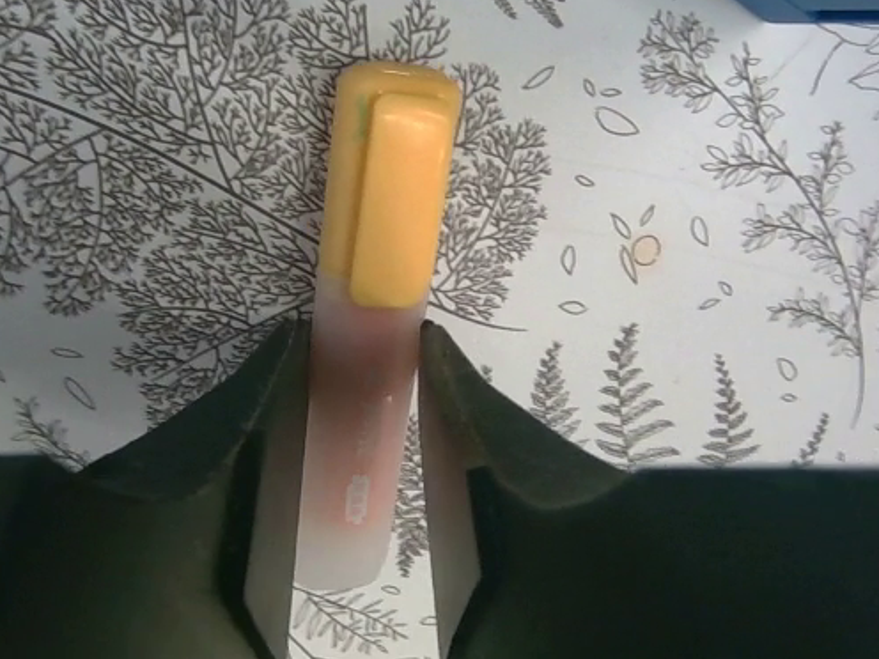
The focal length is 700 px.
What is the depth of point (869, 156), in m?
0.166
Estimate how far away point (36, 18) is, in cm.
12.3
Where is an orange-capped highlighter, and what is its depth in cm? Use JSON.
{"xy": [394, 188], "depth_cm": 12.4}
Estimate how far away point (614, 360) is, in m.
0.170
